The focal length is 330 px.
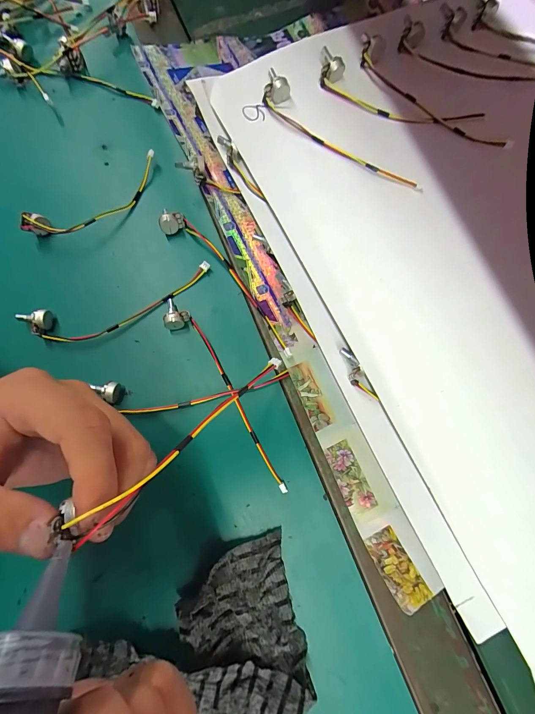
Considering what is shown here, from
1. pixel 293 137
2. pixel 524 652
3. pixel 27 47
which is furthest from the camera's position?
pixel 27 47

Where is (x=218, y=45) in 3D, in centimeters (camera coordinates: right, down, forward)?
(-5.3, -33.8, 35.4)

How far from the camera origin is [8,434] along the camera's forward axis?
145mm

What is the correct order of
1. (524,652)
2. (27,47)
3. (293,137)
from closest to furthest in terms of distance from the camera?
(524,652), (293,137), (27,47)

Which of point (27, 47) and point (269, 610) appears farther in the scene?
point (27, 47)

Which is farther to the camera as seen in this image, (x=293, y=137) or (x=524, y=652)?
(x=293, y=137)

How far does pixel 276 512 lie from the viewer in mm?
247

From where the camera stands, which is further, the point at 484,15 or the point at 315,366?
the point at 484,15

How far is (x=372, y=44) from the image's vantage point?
0.283 m

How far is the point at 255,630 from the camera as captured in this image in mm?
224

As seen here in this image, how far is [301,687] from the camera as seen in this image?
0.679ft

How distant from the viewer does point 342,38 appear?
0.993ft

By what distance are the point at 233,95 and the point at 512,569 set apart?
0.425 m

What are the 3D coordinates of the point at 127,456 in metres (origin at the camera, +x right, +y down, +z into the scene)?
(-0.064, 0.046, 0.150)

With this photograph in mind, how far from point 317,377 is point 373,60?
11.36 inches

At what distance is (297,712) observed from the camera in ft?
0.657

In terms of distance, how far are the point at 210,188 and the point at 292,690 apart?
0.378 m

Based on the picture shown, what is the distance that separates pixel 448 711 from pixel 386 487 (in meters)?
0.143

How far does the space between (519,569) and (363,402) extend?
0.481 ft

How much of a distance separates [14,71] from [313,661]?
37.72 inches

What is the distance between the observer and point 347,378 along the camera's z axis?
0.821 ft

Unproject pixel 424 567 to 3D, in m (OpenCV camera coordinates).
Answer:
(0.109, 0.146, 0.226)

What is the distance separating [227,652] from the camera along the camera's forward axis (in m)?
0.221
